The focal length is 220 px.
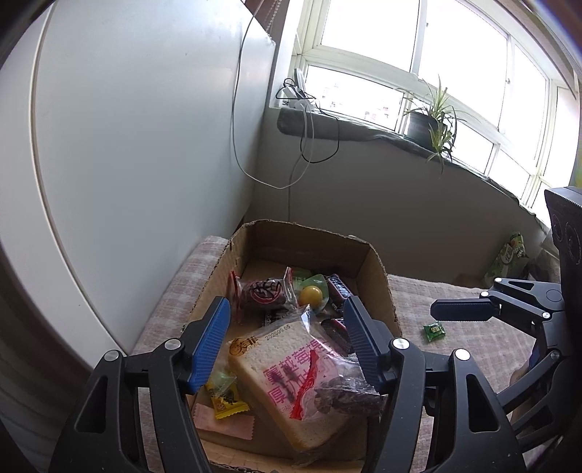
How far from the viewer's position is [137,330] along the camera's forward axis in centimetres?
19.0

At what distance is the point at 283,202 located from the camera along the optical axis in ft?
2.341

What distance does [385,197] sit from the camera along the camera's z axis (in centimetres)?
66.4

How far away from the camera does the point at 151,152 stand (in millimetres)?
170

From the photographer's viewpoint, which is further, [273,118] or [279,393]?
[273,118]

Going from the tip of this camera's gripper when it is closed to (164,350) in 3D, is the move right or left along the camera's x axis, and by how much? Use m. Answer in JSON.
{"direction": "left", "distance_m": 0.045}

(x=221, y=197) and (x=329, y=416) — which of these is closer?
(x=329, y=416)

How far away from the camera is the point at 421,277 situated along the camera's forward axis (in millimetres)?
824

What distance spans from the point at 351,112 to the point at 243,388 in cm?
146.0

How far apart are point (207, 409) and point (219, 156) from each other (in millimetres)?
358

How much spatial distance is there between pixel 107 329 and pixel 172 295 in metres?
0.102

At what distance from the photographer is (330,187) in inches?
26.41

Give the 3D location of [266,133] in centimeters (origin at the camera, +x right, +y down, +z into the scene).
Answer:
(-6.1, -32.0, 60.4)

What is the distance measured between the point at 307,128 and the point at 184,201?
0.458 m

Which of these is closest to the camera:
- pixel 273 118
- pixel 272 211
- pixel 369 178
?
pixel 273 118

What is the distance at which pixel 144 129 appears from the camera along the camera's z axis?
5.83 inches

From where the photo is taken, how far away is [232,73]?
28.1 cm

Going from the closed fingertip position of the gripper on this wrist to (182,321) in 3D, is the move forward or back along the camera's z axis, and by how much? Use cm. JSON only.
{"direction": "forward", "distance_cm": 8.0}

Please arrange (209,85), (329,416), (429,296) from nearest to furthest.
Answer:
(329,416)
(209,85)
(429,296)

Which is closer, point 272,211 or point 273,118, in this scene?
point 273,118

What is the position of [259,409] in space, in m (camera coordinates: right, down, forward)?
(-0.021, 0.123, 0.131)

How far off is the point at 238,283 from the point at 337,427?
16.5cm

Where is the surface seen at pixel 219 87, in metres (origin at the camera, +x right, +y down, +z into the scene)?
(-0.100, -0.226, 0.260)

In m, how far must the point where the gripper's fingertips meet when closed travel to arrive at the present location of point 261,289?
0.092

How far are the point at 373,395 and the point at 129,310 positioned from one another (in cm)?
22.5

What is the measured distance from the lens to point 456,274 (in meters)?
0.802

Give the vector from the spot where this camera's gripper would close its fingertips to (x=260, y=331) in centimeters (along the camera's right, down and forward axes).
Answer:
(-2.2, 3.8, 4.2)
